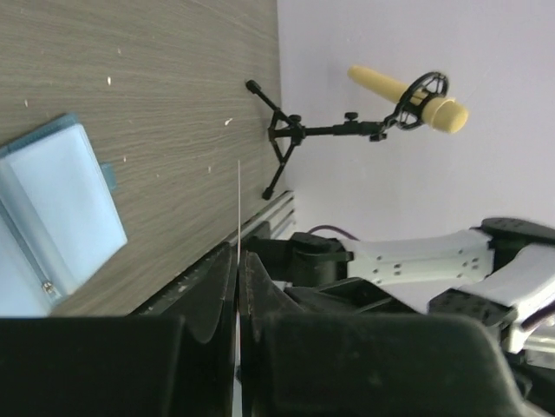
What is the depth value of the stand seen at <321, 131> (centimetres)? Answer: 63.4 centimetres
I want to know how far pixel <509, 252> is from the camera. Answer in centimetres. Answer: 50.9 centimetres
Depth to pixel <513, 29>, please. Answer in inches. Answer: 26.6 inches
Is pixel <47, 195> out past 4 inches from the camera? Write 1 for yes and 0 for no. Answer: 1
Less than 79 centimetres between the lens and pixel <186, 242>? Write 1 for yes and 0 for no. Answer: 1
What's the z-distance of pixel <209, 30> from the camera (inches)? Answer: 17.4 inches
